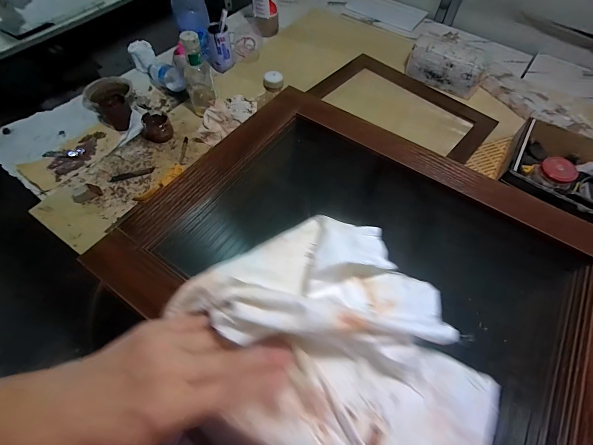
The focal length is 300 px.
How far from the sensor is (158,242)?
0.301 m

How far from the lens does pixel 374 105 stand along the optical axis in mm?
865

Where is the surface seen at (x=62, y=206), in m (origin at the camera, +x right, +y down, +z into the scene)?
(-0.508, -0.035, 0.652)

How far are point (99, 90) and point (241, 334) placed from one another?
0.916 m

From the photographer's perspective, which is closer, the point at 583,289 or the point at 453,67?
the point at 583,289

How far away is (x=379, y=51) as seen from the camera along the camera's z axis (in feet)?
3.572

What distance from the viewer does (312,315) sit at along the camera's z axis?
21.8 cm

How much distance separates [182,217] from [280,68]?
2.854 ft

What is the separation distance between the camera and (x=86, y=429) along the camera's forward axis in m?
0.189

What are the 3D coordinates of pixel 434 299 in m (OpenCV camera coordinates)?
(0.128, 0.072, 0.273)

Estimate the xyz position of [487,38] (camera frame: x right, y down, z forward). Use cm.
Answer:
(71.1, -68.6, 110.4)

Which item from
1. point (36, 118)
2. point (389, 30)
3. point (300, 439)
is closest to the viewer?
point (300, 439)

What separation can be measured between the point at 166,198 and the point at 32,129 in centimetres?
74.7

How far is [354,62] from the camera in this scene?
97.2 centimetres

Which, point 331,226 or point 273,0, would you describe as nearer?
point 331,226

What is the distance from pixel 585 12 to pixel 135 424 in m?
1.466

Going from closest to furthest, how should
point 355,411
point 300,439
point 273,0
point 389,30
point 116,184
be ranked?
1. point 300,439
2. point 355,411
3. point 116,184
4. point 273,0
5. point 389,30

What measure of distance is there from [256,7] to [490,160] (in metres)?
0.873

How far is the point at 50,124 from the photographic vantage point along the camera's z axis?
0.800 meters

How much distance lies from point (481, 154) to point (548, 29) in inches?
24.67

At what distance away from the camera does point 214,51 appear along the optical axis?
899 millimetres

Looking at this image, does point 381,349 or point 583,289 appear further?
point 583,289

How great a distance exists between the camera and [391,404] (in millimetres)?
231
